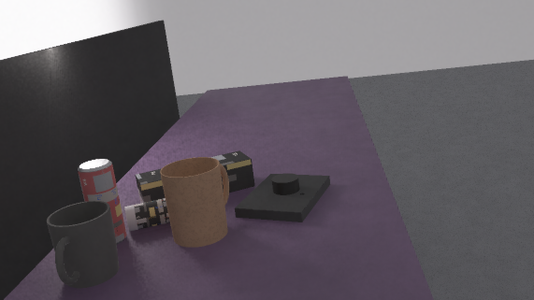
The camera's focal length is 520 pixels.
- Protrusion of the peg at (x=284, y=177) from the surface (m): 0.023 metres
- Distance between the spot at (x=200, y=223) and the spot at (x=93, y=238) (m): 0.160 metres
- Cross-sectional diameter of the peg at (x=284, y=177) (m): 0.047 metres
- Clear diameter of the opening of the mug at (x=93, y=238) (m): 0.080 metres
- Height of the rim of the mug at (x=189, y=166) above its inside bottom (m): 0.107 metres
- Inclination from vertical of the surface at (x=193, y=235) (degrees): 2 degrees
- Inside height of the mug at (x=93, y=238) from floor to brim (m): 0.092 metres
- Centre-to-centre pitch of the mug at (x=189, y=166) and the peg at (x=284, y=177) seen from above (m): 0.179 metres
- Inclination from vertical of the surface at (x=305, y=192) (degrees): 89 degrees
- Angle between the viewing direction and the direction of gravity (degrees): 73 degrees
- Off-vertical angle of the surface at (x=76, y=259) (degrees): 3 degrees
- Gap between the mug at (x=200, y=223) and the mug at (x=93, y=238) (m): 0.086 metres
